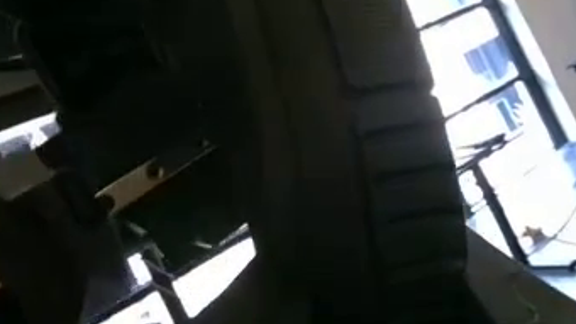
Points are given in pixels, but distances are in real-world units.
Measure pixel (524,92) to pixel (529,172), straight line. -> about 673 mm
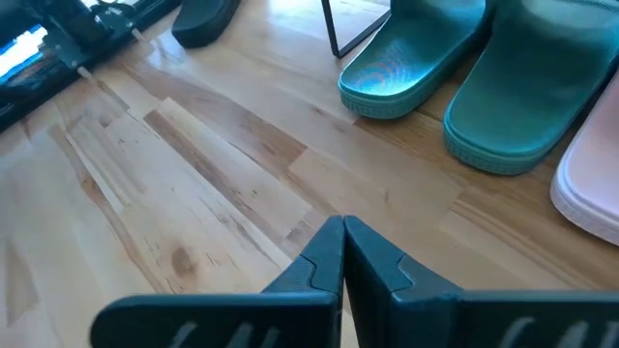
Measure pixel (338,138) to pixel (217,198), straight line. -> about 131 mm
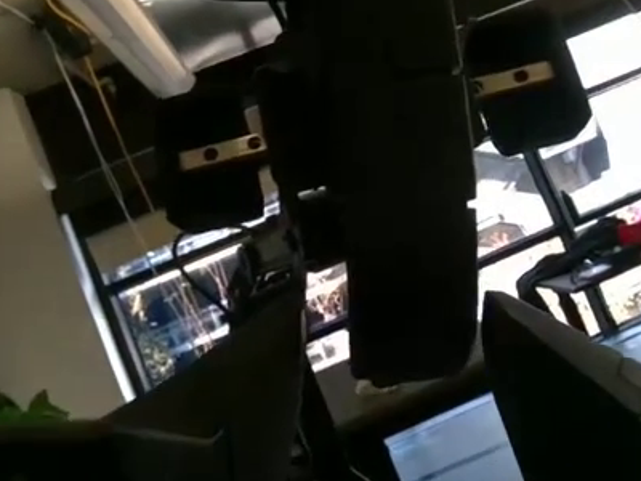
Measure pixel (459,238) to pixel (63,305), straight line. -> about 3529 mm
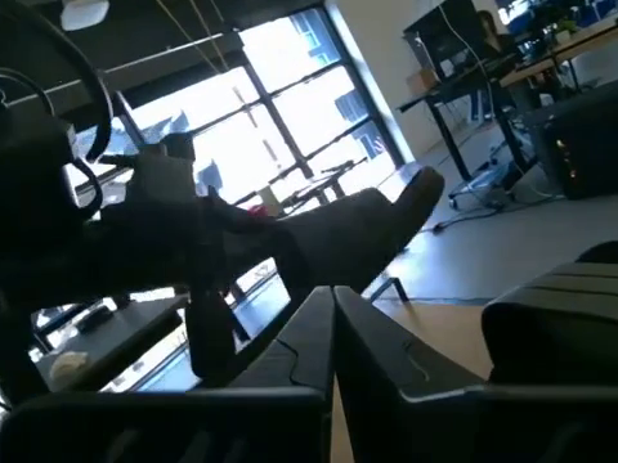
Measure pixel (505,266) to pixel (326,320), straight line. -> about 2590 mm
